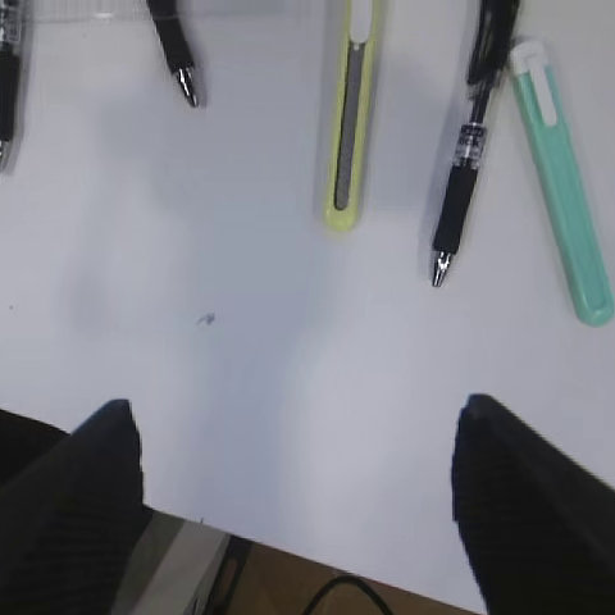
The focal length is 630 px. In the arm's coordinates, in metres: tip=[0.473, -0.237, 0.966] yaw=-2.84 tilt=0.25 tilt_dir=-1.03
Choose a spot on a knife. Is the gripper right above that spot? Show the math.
Knife: at (350, 115)
Going straight down, the gripper lands at: (307, 268)
Error right in the picture ≈ 0.019 m
Error up in the picture ≈ 0.068 m
Picture right, in the arm's axes = (cos(yaw), sin(yaw)) = (cos(-2.84), sin(-2.84)) = (-0.955, -0.297)
Picture up, in the arm's axes = (-sin(yaw), cos(yaw)) = (0.297, -0.955)
Move = error right × picture right + error up × picture up = 0.019 × (-0.955, -0.297) + 0.068 × (0.297, -0.955) = (0.002, -0.071) m
Goal = tip + move = (0.473, -0.237) + (0.002, -0.071) = (0.475, -0.308) m
Length of the move = √(0.002² + (-0.071)²) = 0.071 m
Lined up (within 0.02 m)? 0.071 ≥ 0.02, so no
